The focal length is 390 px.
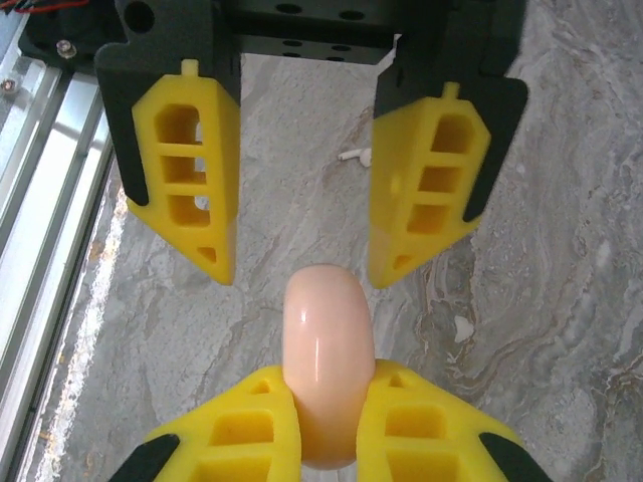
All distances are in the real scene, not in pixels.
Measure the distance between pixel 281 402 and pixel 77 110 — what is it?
324mm

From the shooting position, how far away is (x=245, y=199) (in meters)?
0.313

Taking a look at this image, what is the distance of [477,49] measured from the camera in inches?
3.45

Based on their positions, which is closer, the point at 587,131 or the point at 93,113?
the point at 93,113

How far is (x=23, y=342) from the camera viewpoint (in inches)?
9.76

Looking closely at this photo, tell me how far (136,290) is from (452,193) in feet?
0.788

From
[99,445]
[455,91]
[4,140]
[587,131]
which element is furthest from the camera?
[587,131]

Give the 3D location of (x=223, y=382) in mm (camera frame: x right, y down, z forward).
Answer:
(-68, 96, 268)

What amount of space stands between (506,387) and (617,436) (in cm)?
10.6

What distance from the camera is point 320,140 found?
34.6 centimetres

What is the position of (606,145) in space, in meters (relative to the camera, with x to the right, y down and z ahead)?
(0.313, -0.107, 0.429)

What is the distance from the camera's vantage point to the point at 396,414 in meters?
0.071

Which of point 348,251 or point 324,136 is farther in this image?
point 324,136

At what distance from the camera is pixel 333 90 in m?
0.366

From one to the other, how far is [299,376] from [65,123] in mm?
316

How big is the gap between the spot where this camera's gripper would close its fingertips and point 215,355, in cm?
19.9

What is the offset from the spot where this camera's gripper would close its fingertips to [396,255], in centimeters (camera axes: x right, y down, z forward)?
(2.1, -3.1, 2.2)

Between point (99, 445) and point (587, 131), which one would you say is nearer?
point (99, 445)

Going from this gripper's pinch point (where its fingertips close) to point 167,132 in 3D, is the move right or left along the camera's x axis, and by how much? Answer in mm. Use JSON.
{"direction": "left", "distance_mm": 39}

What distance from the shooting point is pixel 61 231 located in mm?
274

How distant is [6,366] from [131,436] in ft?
0.291

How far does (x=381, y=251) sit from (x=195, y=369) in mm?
198

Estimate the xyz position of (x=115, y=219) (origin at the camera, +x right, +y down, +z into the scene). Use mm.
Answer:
(-152, -16, 285)

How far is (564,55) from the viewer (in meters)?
0.461

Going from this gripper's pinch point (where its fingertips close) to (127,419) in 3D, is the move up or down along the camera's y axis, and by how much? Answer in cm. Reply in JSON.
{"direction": "down", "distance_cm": 7.8}

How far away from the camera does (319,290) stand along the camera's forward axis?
0.088 meters

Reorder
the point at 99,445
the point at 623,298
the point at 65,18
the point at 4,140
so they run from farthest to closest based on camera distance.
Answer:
the point at 623,298 → the point at 65,18 → the point at 4,140 → the point at 99,445
